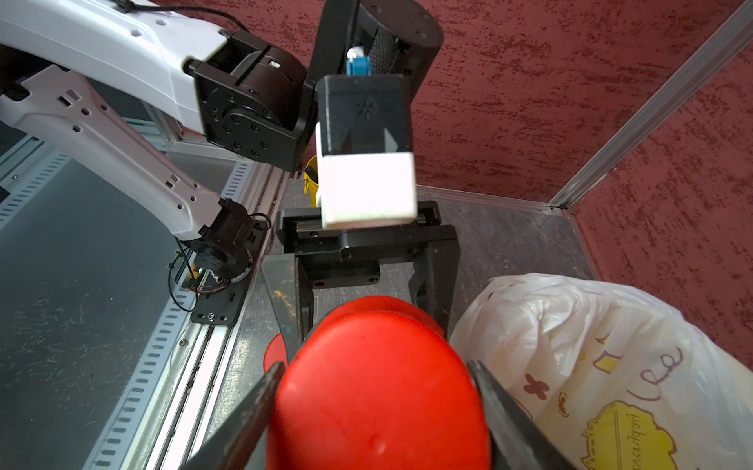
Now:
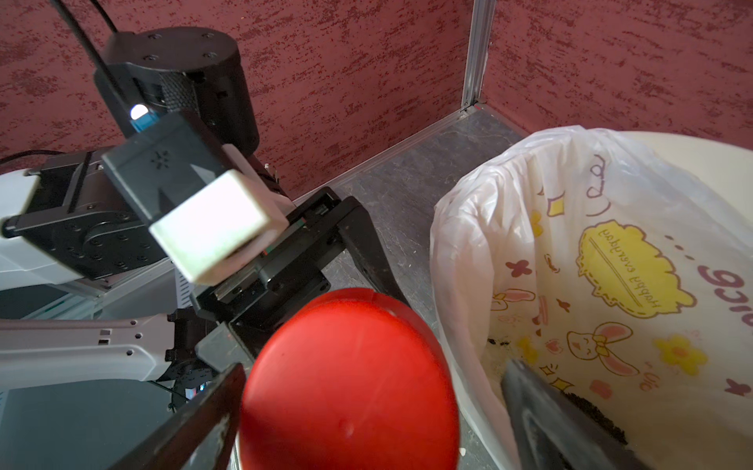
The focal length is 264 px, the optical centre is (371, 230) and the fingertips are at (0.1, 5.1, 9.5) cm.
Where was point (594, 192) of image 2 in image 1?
[650, 376]
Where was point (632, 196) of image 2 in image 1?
[689, 410]
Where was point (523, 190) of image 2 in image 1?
[590, 328]
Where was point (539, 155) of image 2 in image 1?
[624, 309]
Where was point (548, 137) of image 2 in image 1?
[641, 300]
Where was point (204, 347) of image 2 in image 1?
[268, 262]
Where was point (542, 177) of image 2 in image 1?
[613, 329]
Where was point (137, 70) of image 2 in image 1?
[362, 13]
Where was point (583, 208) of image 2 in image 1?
[629, 382]
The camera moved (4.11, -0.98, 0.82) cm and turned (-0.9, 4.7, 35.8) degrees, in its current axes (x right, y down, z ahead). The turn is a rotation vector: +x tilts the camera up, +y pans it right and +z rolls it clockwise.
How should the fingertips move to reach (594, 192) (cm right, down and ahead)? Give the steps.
In image 1: (650, 376)
Lens distortion: small, but non-square pixels can throw off triangulation
Estimated depth ≈ 23.2 cm
Right of the camera ≈ 19.6 cm
Down from the camera ≈ -3.1 cm
Offset = (right, down, depth) − fingertips = (19.6, -3.1, 23.2) − (0.1, 5.1, 9.5) = (19.5, -8.2, 13.7) cm
Between the fingers? no
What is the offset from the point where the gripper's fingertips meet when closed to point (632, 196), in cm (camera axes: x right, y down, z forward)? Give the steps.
In image 1: (689, 410)
Lens distortion: small, but non-square pixels can throw off triangulation
Estimated depth ≈ 21.6 cm
Right of the camera ≈ 21.4 cm
Down from the camera ≈ -2.5 cm
Offset = (right, down, depth) − fingertips = (21.4, -2.5, 21.6) − (0.1, 5.1, 9.5) = (21.3, -7.6, 12.1) cm
Between the fingers? no
